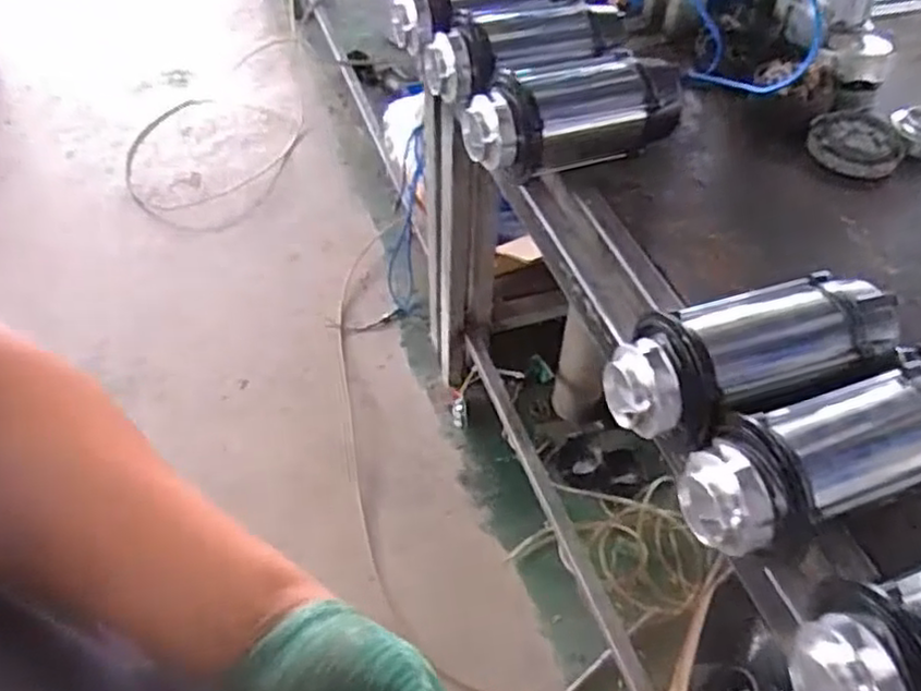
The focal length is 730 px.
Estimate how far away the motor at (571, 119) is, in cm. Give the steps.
Endpoints: (461, 132), (684, 105)
True size ~ 31.5 cm
Size in the image = sqrt((684 - 461)**2 + (132 - 105)**2) = 225 px
Depth = focal length * true size / size in the image = 730 * 31.5 / 225 = 102.2 cm
